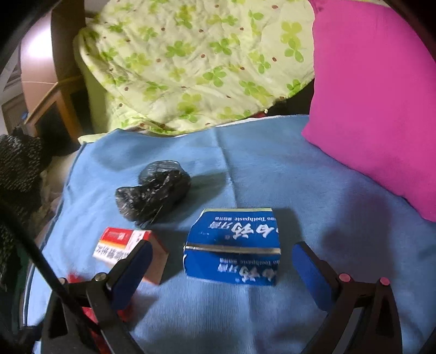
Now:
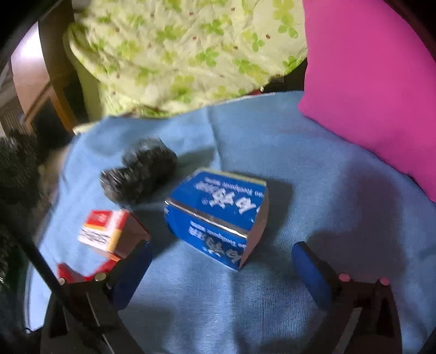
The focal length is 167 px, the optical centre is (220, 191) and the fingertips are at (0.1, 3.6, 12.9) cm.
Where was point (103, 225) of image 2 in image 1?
[123, 243]
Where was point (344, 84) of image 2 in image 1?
[347, 116]
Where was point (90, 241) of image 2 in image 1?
[107, 258]
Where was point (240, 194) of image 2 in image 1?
[255, 222]
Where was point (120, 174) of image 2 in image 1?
[137, 193]
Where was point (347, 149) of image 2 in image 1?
[346, 175]
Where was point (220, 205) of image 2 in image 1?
[243, 236]
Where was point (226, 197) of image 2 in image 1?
[245, 228]
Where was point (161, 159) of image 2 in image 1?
[179, 182]
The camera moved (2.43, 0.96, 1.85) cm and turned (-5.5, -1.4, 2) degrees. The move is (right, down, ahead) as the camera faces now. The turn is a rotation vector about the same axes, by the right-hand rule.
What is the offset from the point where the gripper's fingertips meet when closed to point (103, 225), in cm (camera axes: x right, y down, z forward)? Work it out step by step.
Match in image 1: (123, 243)
Lens distortion: too large to triangulate
Depth by eye: about 14.5 cm
Right of the camera: about -12.6 cm
Down from the camera: about 3.6 cm
From the fingertips = (right, down, depth) - fingertips = (-12.6, 3.6, 14.5) - (0.1, 3.6, 12.9) = (-12.7, 0.0, 1.6) cm
Between the fingers? no
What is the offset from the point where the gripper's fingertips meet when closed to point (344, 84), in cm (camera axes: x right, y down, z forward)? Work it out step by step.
Match in image 1: (347, 116)
Lens distortion: too large to triangulate
Depth by eye: about 15.6 cm
Right of the camera: about 18.2 cm
Down from the camera: about -15.8 cm
From the fingertips = (right, down, depth) - fingertips = (18.2, -15.8, 15.6) - (0.1, 3.6, 12.9) = (18.1, -19.4, 2.7) cm
Between the fingers? no
